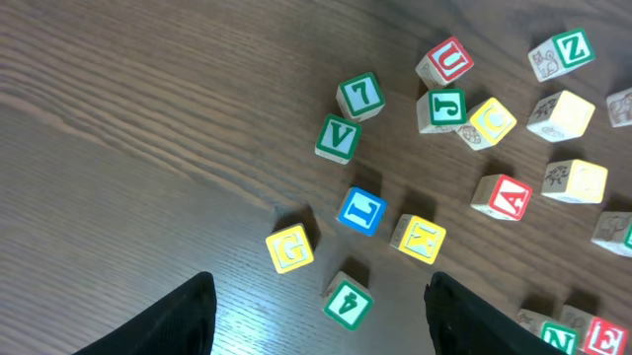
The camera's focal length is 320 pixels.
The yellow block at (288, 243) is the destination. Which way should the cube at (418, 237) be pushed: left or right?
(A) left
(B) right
(A) left
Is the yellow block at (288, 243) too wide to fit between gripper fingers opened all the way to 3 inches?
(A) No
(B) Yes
(A) No
